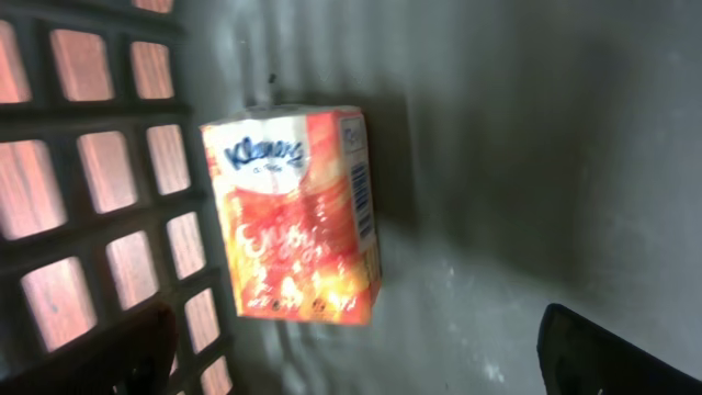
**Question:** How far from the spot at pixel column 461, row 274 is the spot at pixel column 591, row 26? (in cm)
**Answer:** The distance is about 8.9 cm.

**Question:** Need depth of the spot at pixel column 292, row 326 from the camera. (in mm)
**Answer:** Depth: 172 mm.

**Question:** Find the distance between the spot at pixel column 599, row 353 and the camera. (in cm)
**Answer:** I'd say 7.1 cm.

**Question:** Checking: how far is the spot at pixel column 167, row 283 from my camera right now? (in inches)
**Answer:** Around 5.6 in.

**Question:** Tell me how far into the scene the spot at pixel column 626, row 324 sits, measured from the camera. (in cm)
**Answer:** Close to 11.8 cm.

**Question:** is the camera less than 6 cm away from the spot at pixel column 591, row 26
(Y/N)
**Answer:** N.

